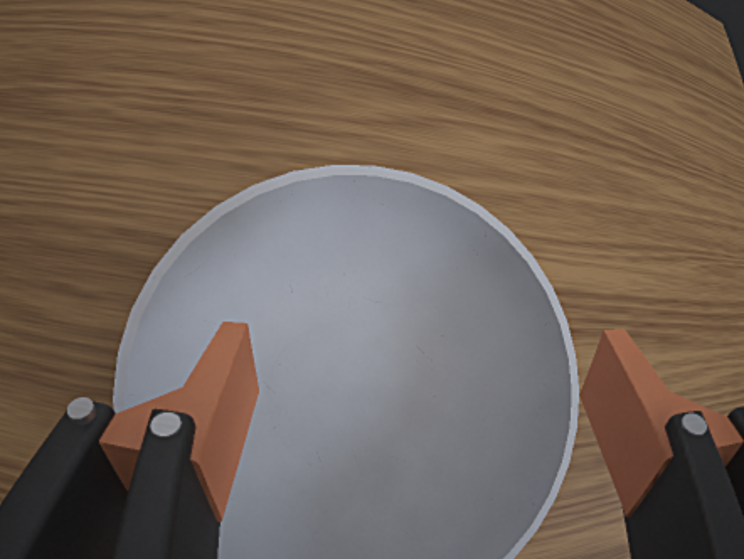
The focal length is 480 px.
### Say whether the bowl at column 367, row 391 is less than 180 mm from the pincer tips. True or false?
True.

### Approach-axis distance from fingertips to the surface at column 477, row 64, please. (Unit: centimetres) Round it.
Roughly 15 cm.

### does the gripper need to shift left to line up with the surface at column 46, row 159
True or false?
True.

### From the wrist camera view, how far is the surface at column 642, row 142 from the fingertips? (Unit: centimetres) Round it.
Roughly 21 cm.

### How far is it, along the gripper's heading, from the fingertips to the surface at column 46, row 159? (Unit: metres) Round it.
Roughly 0.07 m.

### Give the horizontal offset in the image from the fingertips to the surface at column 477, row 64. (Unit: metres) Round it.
0.03 m right.

